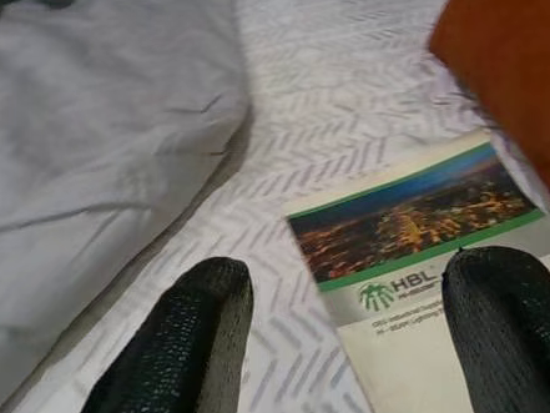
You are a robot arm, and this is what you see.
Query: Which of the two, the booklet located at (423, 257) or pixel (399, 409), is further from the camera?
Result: the booklet located at (423, 257)
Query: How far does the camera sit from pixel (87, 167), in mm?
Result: 454 mm
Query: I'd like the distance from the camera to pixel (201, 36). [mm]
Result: 742 mm
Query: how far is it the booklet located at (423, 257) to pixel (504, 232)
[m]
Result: 0.072 m
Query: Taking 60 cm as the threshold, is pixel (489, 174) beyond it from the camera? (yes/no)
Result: no
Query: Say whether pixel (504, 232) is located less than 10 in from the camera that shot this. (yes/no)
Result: no
